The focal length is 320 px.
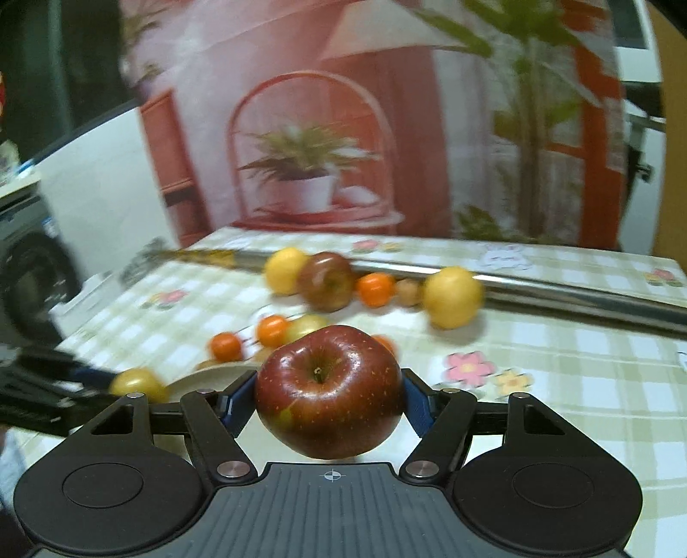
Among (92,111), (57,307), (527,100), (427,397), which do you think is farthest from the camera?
(92,111)

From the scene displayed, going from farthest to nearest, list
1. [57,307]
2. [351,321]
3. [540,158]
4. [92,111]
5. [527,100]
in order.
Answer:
[92,111], [57,307], [540,158], [527,100], [351,321]

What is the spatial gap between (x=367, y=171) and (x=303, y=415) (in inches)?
24.59

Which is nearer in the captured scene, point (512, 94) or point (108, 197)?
point (512, 94)

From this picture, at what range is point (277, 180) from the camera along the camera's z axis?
730 millimetres

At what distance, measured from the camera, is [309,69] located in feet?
1.772

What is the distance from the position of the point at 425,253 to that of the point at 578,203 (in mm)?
383

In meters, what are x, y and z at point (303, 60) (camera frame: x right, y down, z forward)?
(-0.055, -0.501, 0.531)

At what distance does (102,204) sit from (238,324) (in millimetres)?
1354

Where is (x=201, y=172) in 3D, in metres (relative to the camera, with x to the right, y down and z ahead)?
(-0.358, -0.357, 0.793)

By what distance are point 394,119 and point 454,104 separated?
12.5 cm

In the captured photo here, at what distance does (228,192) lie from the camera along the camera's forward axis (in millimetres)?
803

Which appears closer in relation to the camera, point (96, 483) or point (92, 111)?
point (96, 483)

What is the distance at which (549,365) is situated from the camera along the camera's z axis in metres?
0.219

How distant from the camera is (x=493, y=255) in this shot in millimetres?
389

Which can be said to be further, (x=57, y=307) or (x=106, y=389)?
(x=57, y=307)

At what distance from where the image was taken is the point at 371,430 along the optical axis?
111 millimetres

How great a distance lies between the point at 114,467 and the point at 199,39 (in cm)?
90.5

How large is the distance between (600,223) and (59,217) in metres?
2.009

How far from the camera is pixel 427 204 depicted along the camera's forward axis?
63.3cm

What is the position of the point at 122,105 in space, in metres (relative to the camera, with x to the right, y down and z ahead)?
(-0.944, -0.889, 1.033)

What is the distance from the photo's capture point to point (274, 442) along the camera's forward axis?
0.692ft

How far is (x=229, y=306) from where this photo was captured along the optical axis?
393mm
